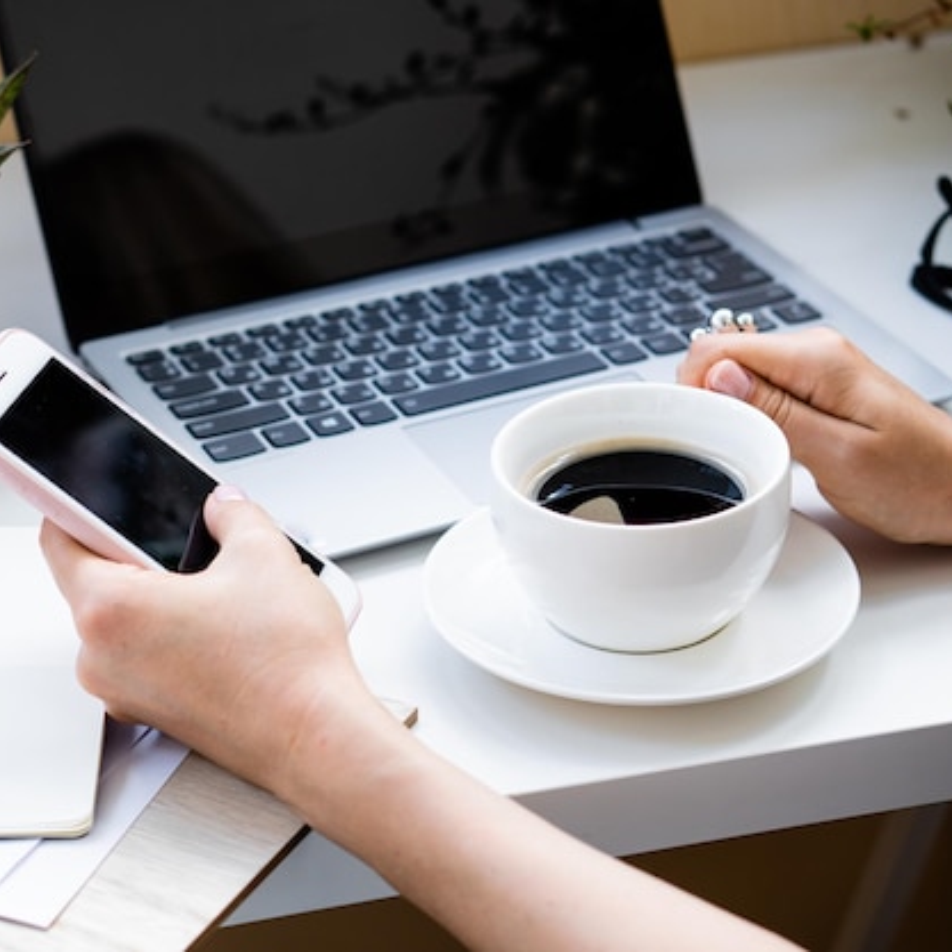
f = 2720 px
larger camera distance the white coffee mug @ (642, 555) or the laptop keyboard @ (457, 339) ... laptop keyboard
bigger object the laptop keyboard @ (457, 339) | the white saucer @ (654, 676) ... laptop keyboard
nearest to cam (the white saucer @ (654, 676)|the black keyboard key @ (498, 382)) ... white saucer
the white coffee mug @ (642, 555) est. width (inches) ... 3.8
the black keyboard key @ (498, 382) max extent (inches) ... 3.2
